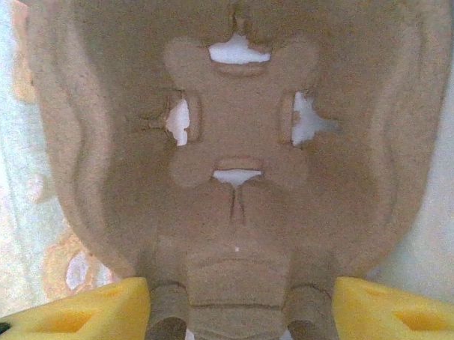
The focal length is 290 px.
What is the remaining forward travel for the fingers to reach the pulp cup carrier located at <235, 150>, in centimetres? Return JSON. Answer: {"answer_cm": 4.4}
